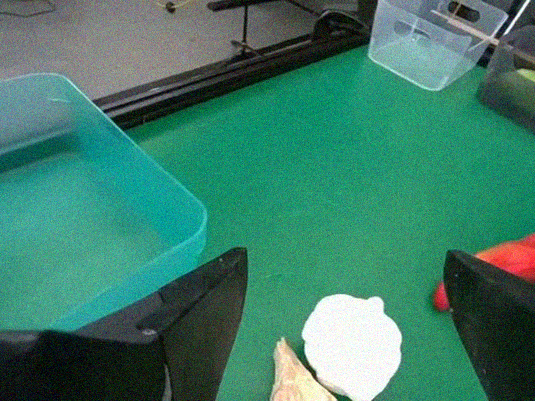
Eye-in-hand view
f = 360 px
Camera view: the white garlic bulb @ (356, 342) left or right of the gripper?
right

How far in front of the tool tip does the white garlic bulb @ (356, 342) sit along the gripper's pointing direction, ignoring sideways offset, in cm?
6.2

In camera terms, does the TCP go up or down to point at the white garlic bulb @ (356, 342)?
down

